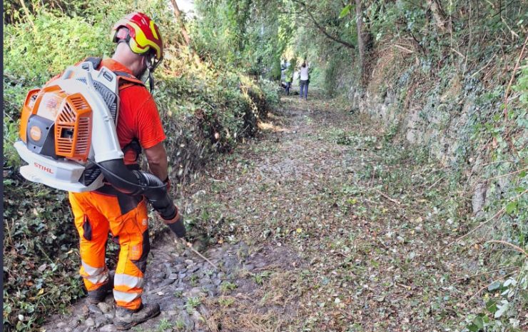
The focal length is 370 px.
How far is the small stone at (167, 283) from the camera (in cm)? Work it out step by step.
Endpoints: (162, 283), (176, 279)
Physical size ≈ 13.8 cm
Apparent size = sqrt((176 - 162)^2 + (283 - 279)^2) = 15 px
Depth = focal length * physical size / apparent size = 370 * 13.8 / 15 = 340.4 cm
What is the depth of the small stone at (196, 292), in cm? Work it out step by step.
Endpoints: (183, 294), (207, 293)
Physical size ≈ 22.0 cm
Apparent size = sqrt((207 - 183)^2 + (294 - 293)^2) = 24 px
Depth = focal length * physical size / apparent size = 370 * 22.0 / 24 = 339.2 cm
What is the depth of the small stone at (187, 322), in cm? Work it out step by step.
Endpoints: (183, 310), (191, 331)
Physical size ≈ 19.4 cm
Apparent size = sqrt((191 - 183)^2 + (331 - 310)^2) = 22 px
Depth = focal length * physical size / apparent size = 370 * 19.4 / 22 = 326.3 cm
